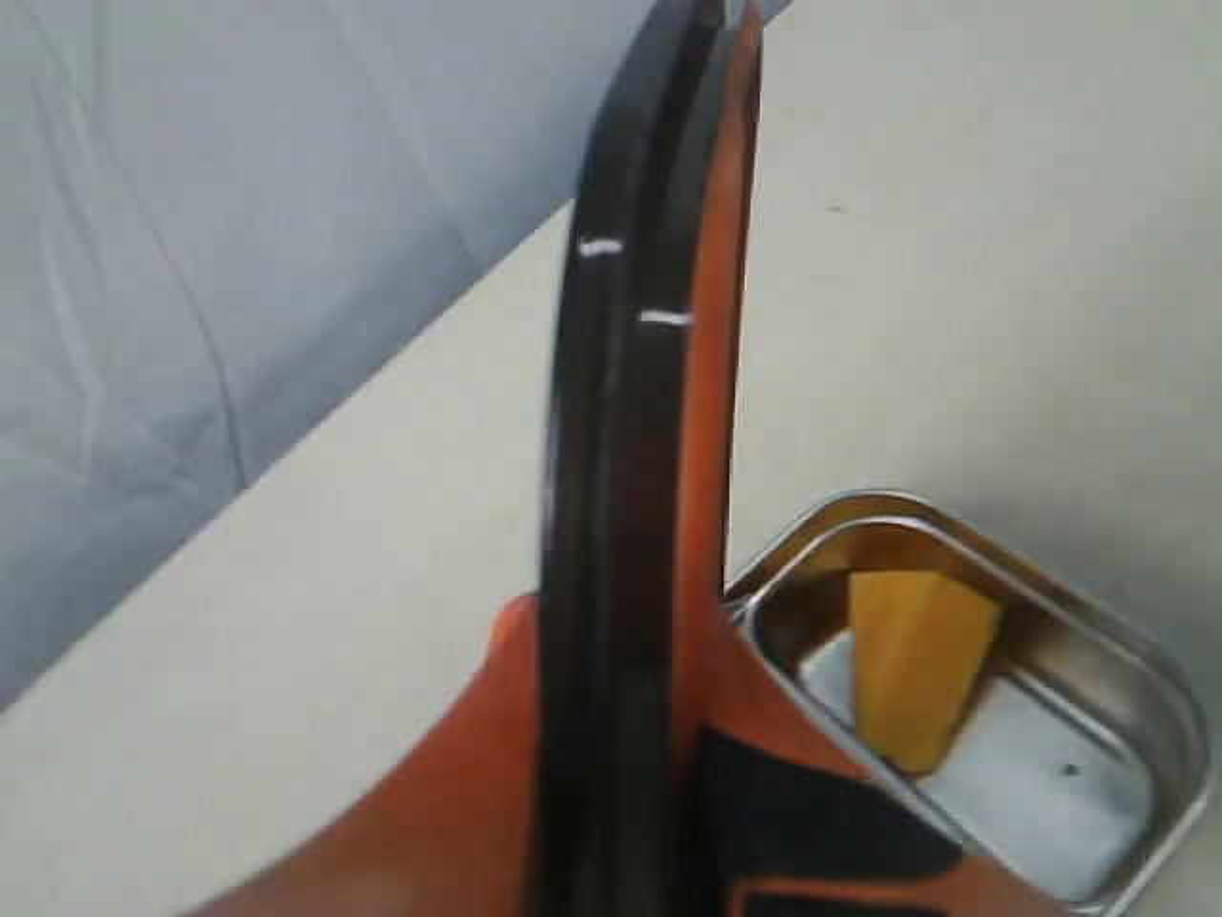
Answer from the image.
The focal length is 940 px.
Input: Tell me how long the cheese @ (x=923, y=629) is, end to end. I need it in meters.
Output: around 0.072 meters
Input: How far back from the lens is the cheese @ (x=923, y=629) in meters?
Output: I'd say 0.348 meters.
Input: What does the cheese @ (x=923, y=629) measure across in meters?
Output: roughly 0.045 meters
